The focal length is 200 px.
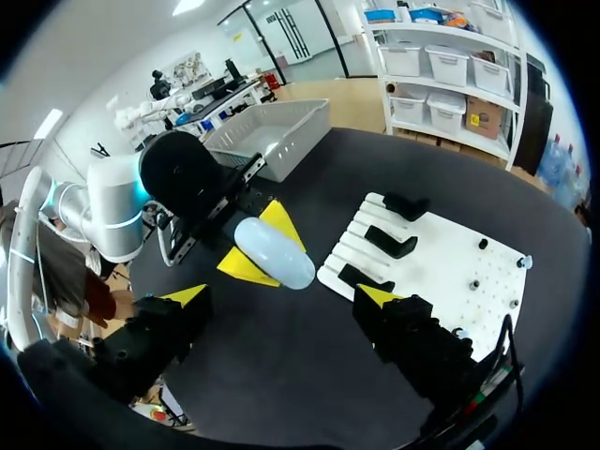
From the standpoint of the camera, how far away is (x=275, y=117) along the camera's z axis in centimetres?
57.6

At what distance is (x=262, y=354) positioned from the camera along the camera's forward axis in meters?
0.215

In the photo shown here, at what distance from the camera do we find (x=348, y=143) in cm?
40.3

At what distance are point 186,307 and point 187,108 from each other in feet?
7.489

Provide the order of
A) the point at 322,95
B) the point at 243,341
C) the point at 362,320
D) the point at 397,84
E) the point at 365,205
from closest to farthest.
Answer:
the point at 362,320 → the point at 243,341 → the point at 365,205 → the point at 397,84 → the point at 322,95

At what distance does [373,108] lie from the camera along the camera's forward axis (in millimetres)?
1867

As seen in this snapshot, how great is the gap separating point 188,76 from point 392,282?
476.8 centimetres

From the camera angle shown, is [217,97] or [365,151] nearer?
[365,151]

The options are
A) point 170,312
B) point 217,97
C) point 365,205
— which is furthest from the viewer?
point 217,97

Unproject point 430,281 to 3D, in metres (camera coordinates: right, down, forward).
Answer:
(0.168, 0.074, 0.182)

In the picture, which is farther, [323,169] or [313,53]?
[313,53]

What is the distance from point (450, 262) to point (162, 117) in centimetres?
269.0

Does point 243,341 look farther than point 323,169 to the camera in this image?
No

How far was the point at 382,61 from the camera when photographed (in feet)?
3.176

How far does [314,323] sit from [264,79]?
450.3 cm

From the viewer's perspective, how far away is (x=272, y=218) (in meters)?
0.143

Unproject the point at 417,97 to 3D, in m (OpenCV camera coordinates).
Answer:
(1.000, -0.937, 1.077)

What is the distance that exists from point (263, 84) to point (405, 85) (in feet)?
10.587

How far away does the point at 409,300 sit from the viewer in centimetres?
8.0

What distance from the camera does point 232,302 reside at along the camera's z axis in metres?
0.282

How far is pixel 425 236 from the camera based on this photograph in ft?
0.708

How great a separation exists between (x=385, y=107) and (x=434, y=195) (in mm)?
1449

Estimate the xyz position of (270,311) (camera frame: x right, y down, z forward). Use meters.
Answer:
(-0.025, 0.128, 0.252)
